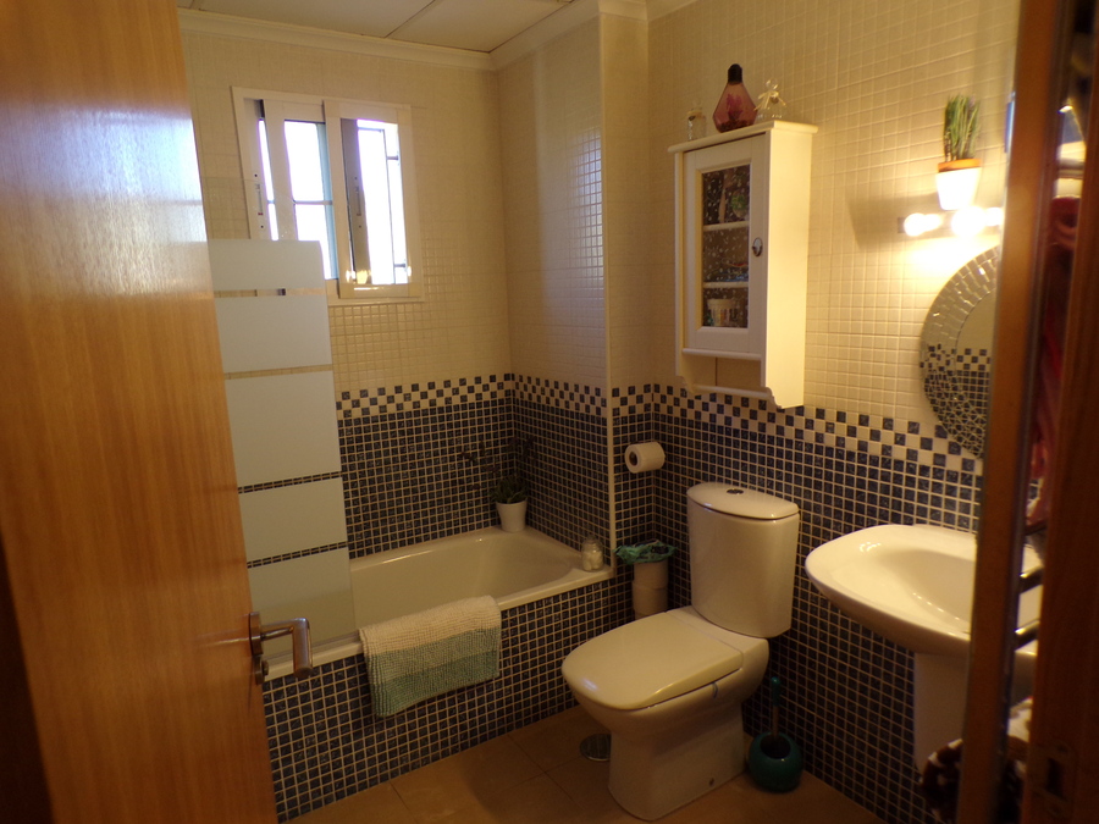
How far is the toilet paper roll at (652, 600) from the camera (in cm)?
243.1
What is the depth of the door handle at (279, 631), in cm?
93.7
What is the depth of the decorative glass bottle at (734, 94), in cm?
204.8
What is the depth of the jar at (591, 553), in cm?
265.2
